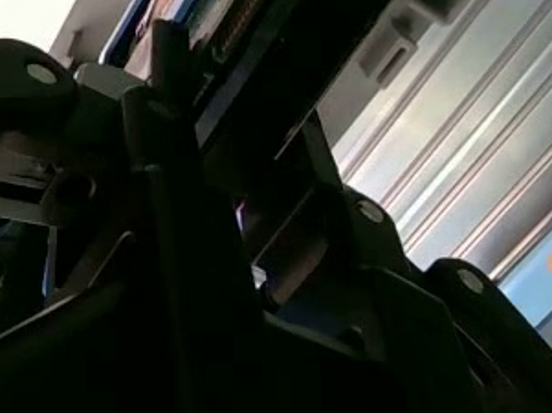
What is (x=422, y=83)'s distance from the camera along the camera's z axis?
20.29 inches

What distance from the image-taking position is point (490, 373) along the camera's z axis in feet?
0.37

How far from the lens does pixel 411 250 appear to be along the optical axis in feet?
1.96

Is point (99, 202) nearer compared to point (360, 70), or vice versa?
point (99, 202)

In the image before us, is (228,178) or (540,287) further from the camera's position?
(540,287)

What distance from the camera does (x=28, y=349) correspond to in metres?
0.07

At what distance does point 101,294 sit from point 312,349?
0.087 ft

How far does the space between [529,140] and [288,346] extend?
499mm

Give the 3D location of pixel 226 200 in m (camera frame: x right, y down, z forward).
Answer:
(-0.007, -0.001, 0.100)

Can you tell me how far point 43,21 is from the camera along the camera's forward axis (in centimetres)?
46.0

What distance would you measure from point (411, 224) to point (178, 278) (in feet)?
1.69

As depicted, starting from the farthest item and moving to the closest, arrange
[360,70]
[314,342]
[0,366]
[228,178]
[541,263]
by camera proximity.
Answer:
[541,263]
[360,70]
[228,178]
[314,342]
[0,366]

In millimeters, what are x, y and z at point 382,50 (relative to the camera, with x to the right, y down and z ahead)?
(67, -100, 472)

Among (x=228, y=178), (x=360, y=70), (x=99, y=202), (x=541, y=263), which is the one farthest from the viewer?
(x=541, y=263)

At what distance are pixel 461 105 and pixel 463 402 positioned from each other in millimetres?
461

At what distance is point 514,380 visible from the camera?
110 mm

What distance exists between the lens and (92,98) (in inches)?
4.65

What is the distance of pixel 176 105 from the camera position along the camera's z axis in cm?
11.8

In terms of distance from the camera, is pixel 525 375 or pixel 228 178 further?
pixel 228 178

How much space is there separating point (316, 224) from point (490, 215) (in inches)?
19.22

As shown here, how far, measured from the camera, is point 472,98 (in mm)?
526

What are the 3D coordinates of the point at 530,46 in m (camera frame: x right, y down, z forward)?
(0.170, -0.108, 0.508)

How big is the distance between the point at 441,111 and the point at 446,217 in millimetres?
94
